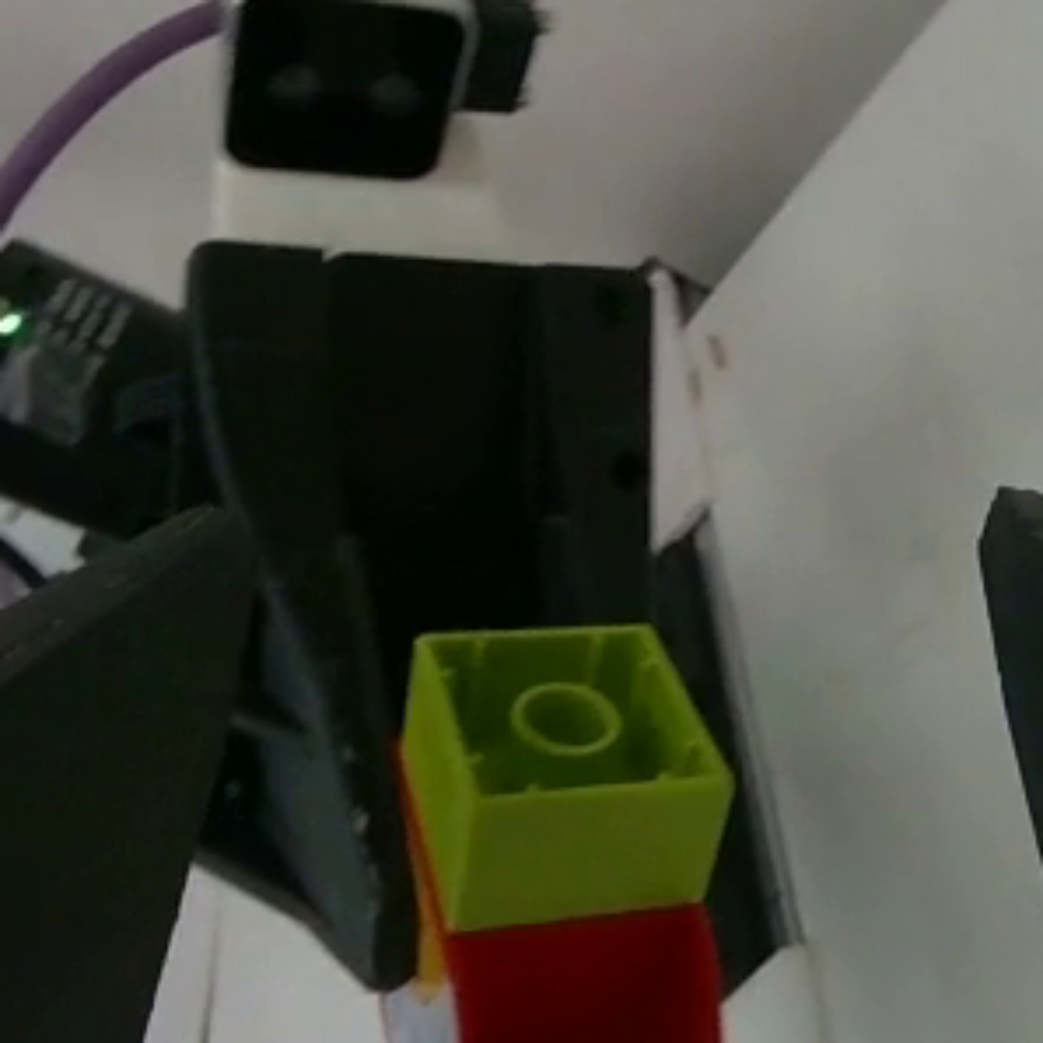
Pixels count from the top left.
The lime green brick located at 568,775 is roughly 1.5 in across.
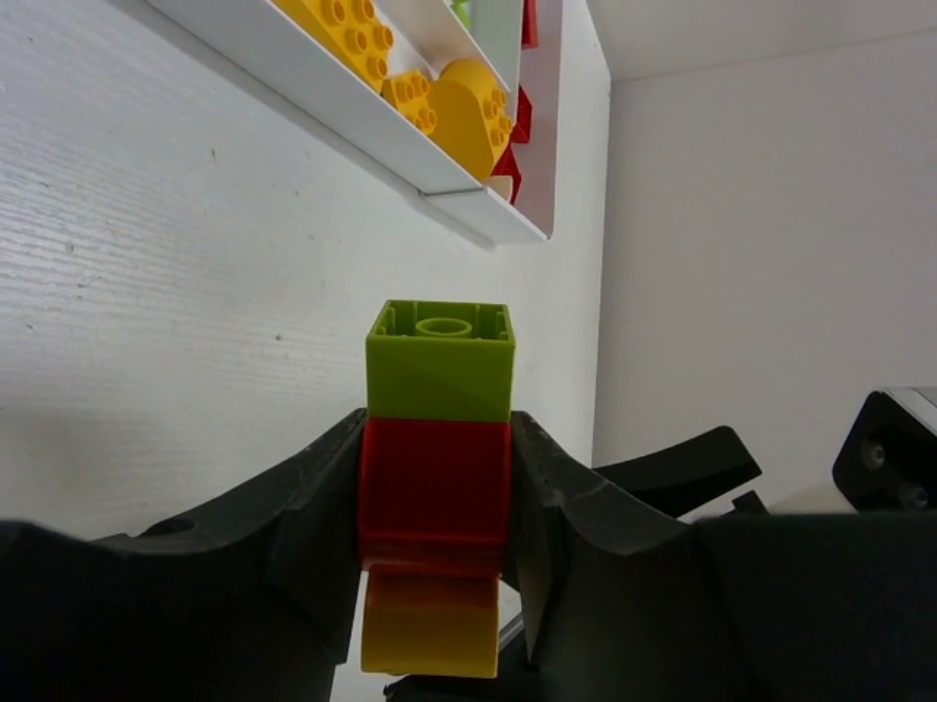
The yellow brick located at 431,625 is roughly 0.8 in across.
